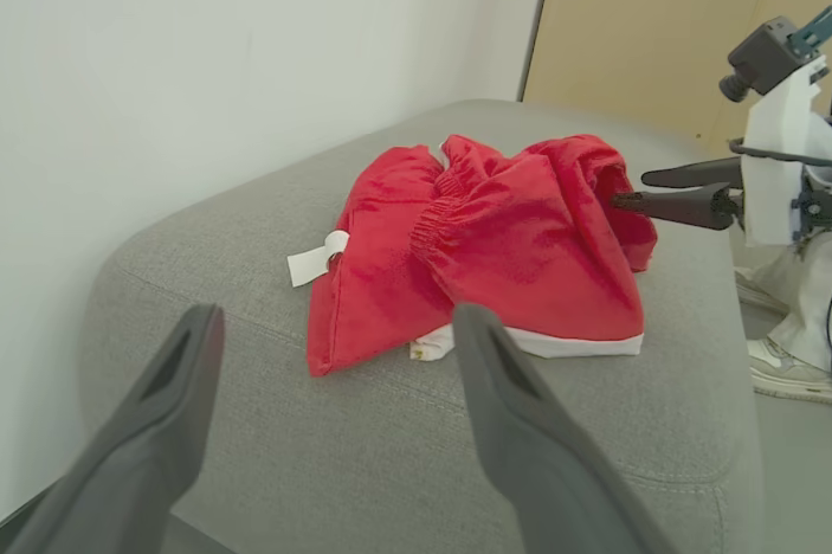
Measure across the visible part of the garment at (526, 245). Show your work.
Real size ≈ 23.2 cm
Edges: (334, 259), (655, 237)
Size in pixels = √((655 − 334)² + (259 − 237)²) = 322 px
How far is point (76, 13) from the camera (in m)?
0.477
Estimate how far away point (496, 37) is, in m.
1.424
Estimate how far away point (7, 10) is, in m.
0.429
